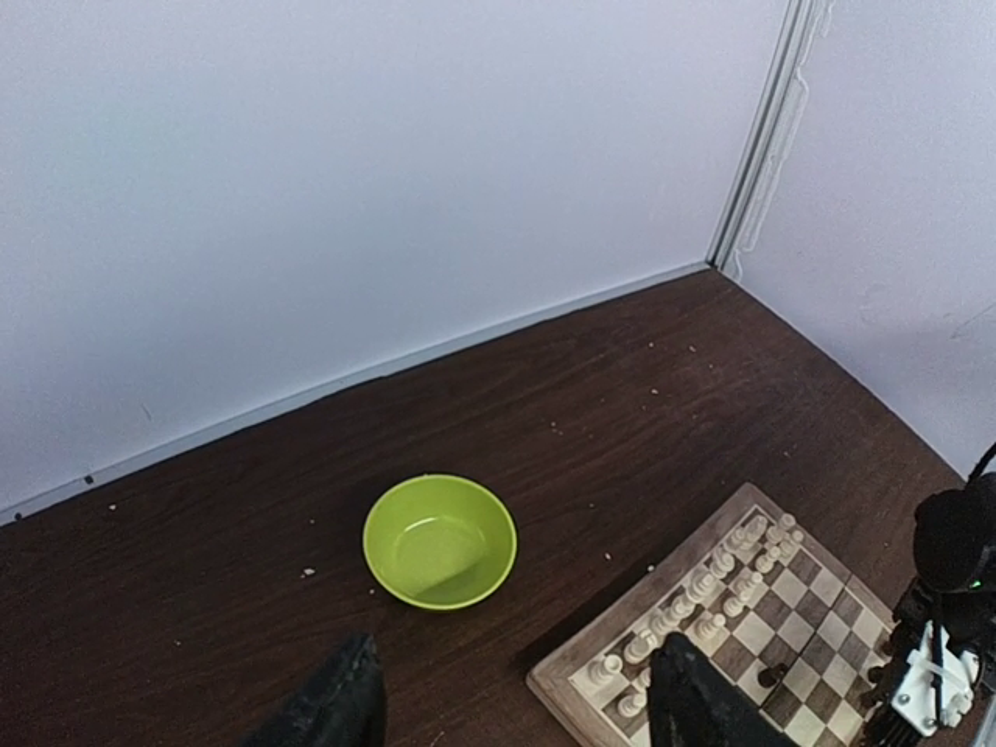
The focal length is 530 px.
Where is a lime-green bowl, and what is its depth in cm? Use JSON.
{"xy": [441, 543], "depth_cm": 40.9}
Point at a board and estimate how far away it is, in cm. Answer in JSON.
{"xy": [814, 621], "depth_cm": 37.2}
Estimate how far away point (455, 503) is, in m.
0.418
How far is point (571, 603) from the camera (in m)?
0.400
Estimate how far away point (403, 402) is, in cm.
53.3
